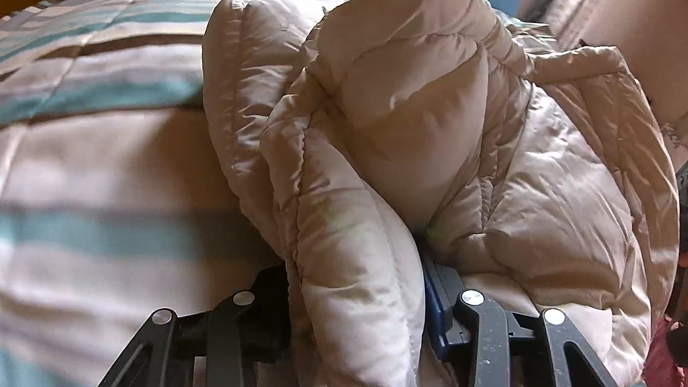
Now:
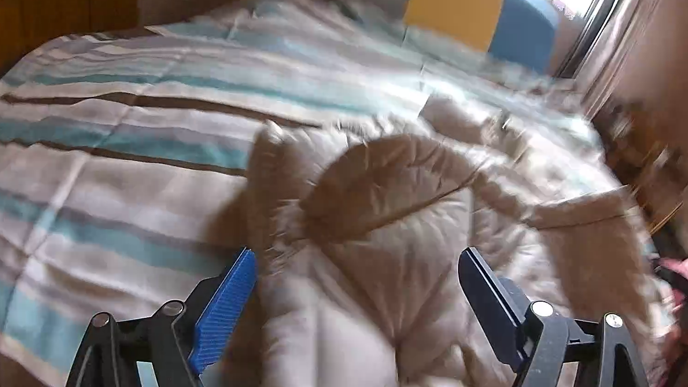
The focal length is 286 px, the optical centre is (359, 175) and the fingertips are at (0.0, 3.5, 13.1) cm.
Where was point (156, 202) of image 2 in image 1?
[108, 166]
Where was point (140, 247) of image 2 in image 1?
[91, 235]
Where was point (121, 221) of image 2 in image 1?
[66, 200]
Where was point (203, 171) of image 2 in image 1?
[166, 112]
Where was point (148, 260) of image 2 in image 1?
[104, 250]
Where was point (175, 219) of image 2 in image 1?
[134, 185]
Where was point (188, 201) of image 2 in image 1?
[149, 154]
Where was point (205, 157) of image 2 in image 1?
[167, 94]
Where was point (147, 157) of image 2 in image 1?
[95, 109]
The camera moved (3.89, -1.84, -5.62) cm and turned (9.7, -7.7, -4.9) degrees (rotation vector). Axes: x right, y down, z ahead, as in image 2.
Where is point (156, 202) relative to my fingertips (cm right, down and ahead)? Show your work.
In image 1: (108, 166)
Lens distortion: too large to triangulate
Depth ≈ 18.9 cm
Right of the camera ≈ -16.5 cm
Down from the camera ≈ 2.2 cm
From the fingertips = (right, down, depth) - fingertips = (-16.5, 2.2, 18.9) - (0.0, 3.5, 13.1) = (-16.5, -1.3, 5.8) cm
Is that point where the fingertips would close? no
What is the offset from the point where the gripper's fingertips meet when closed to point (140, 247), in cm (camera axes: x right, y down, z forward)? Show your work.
In image 1: (91, 235)
Lens distortion: too large to triangulate
Depth ≈ 15.7 cm
Right of the camera ≈ -15.8 cm
Down from the camera ≈ 5.3 cm
From the fingertips = (right, down, depth) - fingertips = (-15.8, 5.3, 15.7) - (0.0, 3.5, 13.1) = (-15.8, 1.8, 2.6) cm
Is that point where the fingertips would close? no
